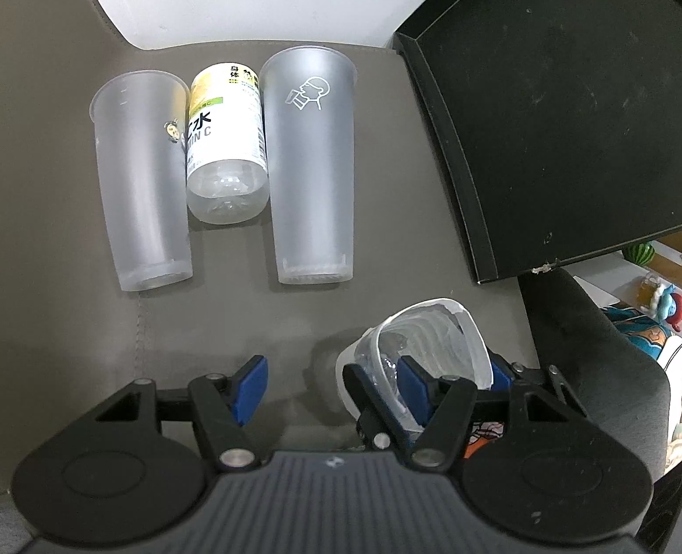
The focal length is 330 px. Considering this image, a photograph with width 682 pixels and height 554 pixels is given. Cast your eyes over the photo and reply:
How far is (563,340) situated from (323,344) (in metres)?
0.32

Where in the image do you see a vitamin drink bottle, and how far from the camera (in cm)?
(224,145), 20.4 cm

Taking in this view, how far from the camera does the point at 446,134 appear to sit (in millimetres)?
327

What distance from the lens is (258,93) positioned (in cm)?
23.5

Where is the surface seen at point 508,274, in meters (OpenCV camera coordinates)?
(0.159, -0.003, 0.283)

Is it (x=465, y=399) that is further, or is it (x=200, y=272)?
(x=200, y=272)

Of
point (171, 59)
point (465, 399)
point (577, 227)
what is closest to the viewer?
point (465, 399)

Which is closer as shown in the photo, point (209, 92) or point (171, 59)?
point (209, 92)

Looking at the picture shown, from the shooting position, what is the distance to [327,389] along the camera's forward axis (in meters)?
0.24

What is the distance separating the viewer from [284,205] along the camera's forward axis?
0.718ft

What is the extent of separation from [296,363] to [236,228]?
11.3 centimetres

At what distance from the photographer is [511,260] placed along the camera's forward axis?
11.16 inches

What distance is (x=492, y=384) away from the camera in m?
0.16

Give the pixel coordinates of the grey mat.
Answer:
(50, 211)

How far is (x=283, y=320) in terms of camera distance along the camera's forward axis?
240 mm

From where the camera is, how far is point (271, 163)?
0.733 ft

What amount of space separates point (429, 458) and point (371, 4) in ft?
1.43

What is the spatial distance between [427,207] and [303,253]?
154 mm

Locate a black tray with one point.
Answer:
(557, 123)

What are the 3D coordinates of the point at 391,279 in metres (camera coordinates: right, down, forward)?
(0.043, 0.002, 0.277)
